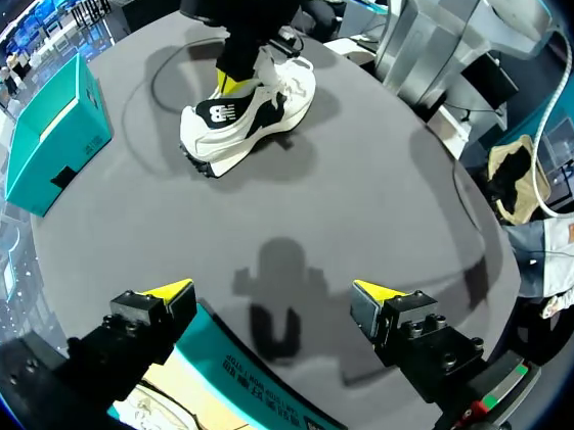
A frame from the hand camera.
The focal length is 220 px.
front-most of the shoe seen at (x=254, y=111), the surface at (x=152, y=179)	The shoe seen at (x=254, y=111)
camera depth of the surface at (x=113, y=186)	318 millimetres
estimated depth of the surface at (x=334, y=240)	332 millimetres
the surface at (x=211, y=210) range from camera	327 millimetres
Euclidean distance the surface at (x=152, y=179) to the shoe seen at (x=254, y=111)	216 millimetres
camera depth of the surface at (x=417, y=243)	343 millimetres
the surface at (x=274, y=140) distance from lens	371 millimetres
